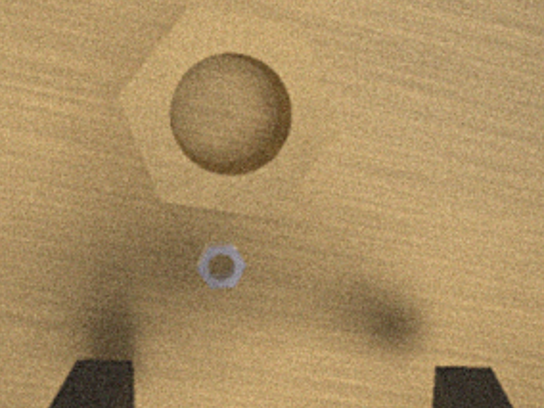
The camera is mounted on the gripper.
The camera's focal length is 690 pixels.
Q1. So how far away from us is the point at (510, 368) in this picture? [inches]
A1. Approximately 7.0in

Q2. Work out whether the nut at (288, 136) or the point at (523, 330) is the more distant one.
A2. The point at (523, 330)

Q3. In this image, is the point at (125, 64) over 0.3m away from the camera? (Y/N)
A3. N

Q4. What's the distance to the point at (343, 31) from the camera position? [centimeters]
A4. Approximately 15.7cm

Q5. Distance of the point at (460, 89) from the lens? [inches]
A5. Approximately 6.4in

